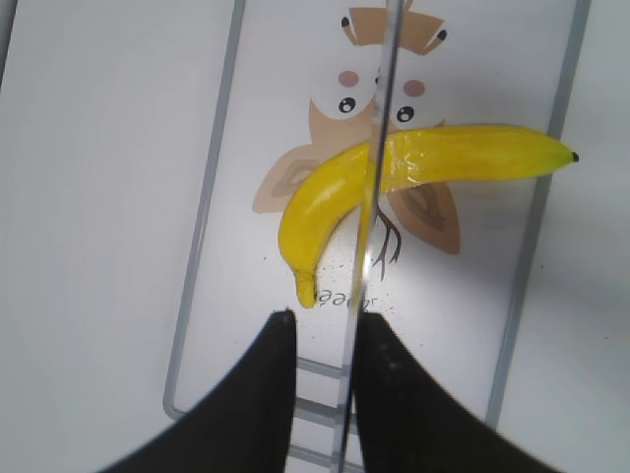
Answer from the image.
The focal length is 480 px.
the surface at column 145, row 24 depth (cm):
35.0
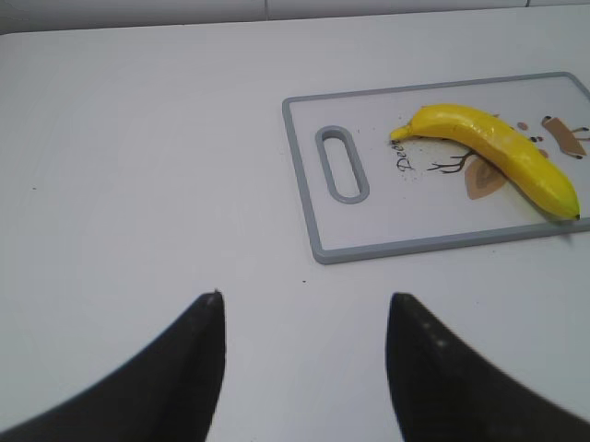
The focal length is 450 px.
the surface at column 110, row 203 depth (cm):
43.4
